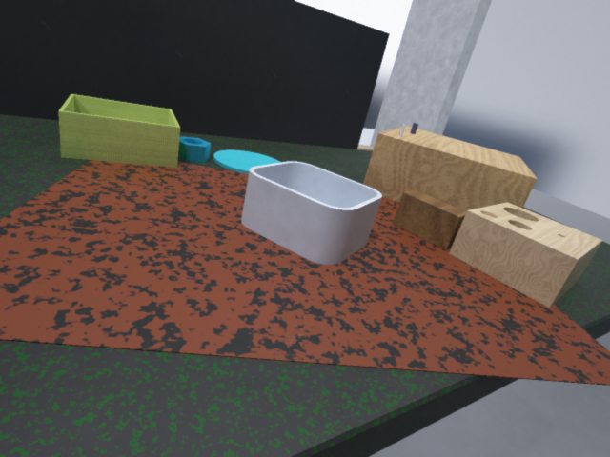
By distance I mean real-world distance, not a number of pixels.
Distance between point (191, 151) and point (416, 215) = 27.6 cm
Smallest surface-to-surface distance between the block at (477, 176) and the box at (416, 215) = 6.8 cm
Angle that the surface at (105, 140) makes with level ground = 90 degrees
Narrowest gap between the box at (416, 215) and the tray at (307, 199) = 6.4 cm
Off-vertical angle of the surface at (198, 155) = 0 degrees
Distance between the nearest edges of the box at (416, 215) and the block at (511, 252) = 0.4 cm
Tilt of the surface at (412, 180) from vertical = 0 degrees
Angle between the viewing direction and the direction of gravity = 66 degrees
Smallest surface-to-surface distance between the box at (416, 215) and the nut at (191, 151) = 24.3 cm
